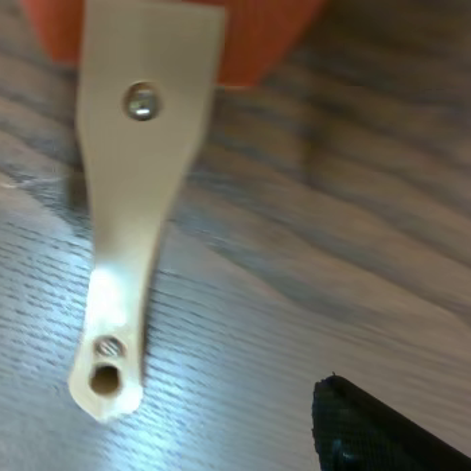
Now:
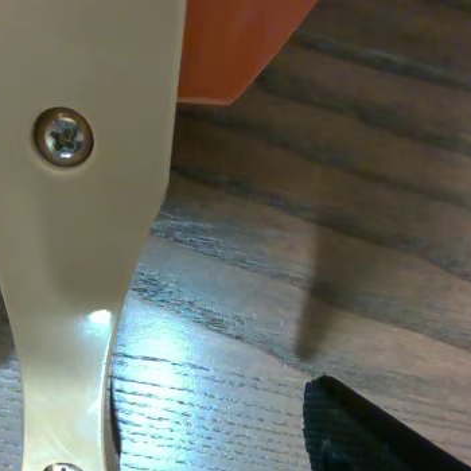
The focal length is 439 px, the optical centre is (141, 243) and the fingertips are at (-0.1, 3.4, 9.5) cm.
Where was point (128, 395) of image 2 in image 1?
[158, 305]
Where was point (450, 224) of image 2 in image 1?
[393, 188]
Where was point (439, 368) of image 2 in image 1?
[388, 304]
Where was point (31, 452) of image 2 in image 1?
[89, 330]
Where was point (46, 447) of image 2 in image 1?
[99, 328]
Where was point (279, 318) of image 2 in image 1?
[271, 252]
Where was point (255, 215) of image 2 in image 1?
[259, 174]
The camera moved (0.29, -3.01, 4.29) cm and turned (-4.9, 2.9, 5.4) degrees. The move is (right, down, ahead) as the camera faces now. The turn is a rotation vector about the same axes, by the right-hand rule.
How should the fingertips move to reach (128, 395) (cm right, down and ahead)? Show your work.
Match in image 1: (158, 305)
Lens distortion: small
Without the rotation = (158, 305) rotated by (4.9, -2.9, -5.4) degrees = (140, 266)
Shift in y = 266 - 395 = -129 px
Pixels from centre = 266 - 243 = 23 px
Depth = (focal length * move down - pixels from centre * move ahead) / shift = (439 * (-3.01) - 23 * 4.29) / (-129) = (-1321.39 - 98.67) / (-129) = -1420.06 / (-129) = 11.0 cm
Right of the camera = (x - centre x) * depth / focal length = (128 - 141) * 11.0 / 439 = -0.3 cm
Down from the camera = (y - centre y) * depth / focal length = (395 - 243) * 11.0 / 439 = 3.8 cm
From the fingertips = (right, down, depth) - fingertips = (-0.3, 3.8, 11.0) - (-0.1, 3.4, 9.5) = (-0.2, 0.4, 1.5) cm
Between the fingers? maybe
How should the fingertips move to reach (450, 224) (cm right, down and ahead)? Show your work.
Match in image 1: (393, 188)
Lens distortion: small
Without the rotation = (393, 188) rotated by (4.9, -2.9, -5.4) degrees = (360, 129)
Shift in y = 129 - 224 = -95 px
Pixels from centre = 129 - 243 = -114 px
Depth = (focal length * move down - pixels from centre * move ahead) / shift = (439 * (-3.01) - (-114) * 4.29) / (-95) = (-1321.39 - (-489.06)) / (-95) = -832.33 / (-95) = 8.8 cm
Right of the camera = (x - centre x) * depth / focal length = (450 - 141) * 8.8 / 439 = 6.2 cm
Down from the camera = (y - centre y) * depth / focal length = (224 - 243) * 8.8 / 439 = -0.4 cm
From the fingertips = (right, down, depth) - fingertips = (6.2, -0.4, 8.8) - (-0.1, 3.4, 9.5) = (6.3, -3.8, -0.7) cm
Between the fingers? no
